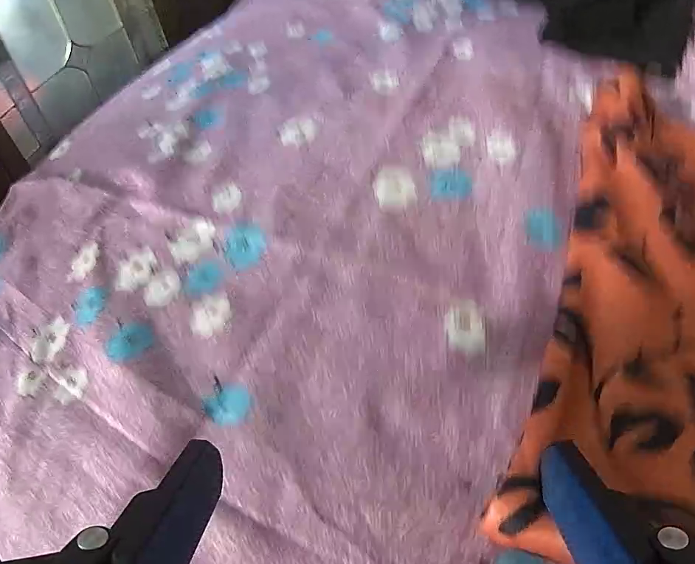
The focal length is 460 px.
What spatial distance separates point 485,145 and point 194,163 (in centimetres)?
18.1

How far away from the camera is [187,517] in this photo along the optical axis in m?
0.082

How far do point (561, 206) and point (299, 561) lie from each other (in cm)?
19.8

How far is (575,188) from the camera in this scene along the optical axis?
21.6 cm

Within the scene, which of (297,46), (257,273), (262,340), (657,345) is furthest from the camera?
(297,46)

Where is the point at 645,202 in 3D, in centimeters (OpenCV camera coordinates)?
(13.0, -3.8, 16.6)

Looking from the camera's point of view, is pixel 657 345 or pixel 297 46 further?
pixel 297 46

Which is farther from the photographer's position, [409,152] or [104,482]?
[409,152]

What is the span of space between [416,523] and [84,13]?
0.865 m

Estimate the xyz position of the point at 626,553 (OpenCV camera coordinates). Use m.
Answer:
(0.048, 0.046, 0.057)

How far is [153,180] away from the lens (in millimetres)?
271

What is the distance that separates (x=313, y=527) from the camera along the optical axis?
0.439 ft

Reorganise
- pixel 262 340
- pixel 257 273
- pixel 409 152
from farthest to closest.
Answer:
pixel 409 152
pixel 257 273
pixel 262 340

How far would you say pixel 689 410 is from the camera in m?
0.119

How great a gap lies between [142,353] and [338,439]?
0.320 feet

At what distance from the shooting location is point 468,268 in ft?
0.636

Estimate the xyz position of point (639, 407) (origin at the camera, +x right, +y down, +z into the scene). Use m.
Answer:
(0.097, 0.040, 0.123)

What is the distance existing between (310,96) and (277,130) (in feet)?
0.152

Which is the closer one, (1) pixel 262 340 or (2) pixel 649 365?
(2) pixel 649 365

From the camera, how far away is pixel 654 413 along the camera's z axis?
121 mm

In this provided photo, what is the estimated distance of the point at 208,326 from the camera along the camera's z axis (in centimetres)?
19.3

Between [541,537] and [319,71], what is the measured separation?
34.1cm

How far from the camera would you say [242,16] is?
0.455 metres
